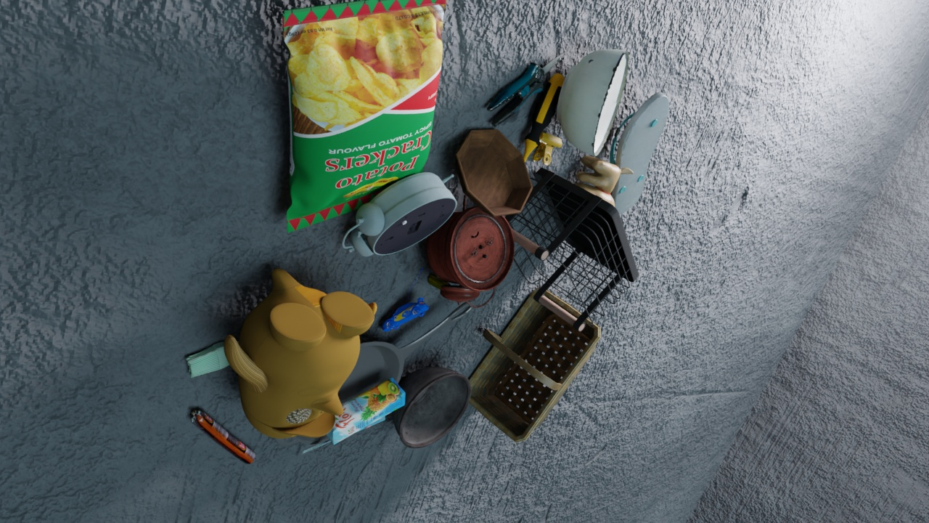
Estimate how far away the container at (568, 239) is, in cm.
106.1
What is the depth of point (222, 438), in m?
0.870
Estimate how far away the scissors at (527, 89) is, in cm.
92.7
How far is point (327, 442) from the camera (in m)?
0.988
